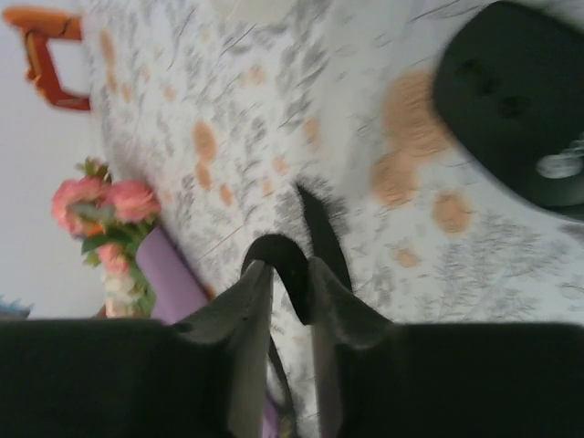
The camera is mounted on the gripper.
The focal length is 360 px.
Relative to the camera, pixel (x=539, y=109) sits at a depth of 5.0 in.
Relative to the camera, pixel (x=15, y=42) sits at a depth of 16.9 in.
Relative to the camera, pixel (x=124, y=44) sits at a depth of 15.4 in.
Relative to the camera, pixel (x=99, y=217) sits at a depth of 17.7 in.
Relative to the camera, pixel (x=57, y=313) sits at a depth of 32.7 in.
Relative to the camera, pixel (x=488, y=36) sits at a depth of 5.5 in.
